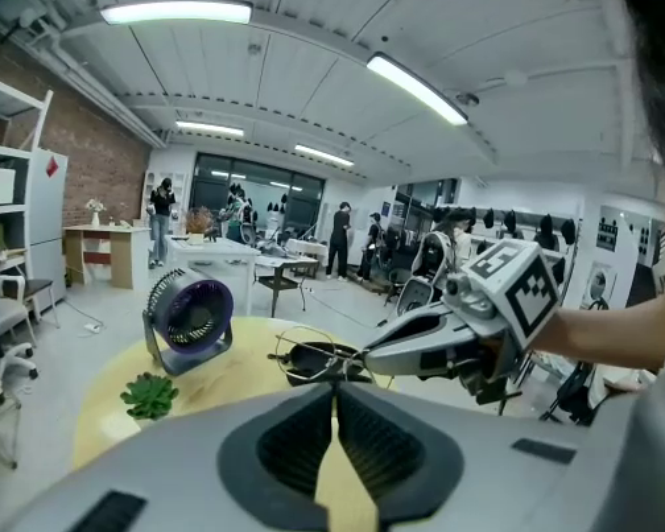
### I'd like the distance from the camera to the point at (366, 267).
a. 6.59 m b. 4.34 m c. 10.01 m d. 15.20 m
b. 4.34 m

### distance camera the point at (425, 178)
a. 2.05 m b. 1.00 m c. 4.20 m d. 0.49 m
c. 4.20 m

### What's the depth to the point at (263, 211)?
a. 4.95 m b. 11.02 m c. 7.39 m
a. 4.95 m

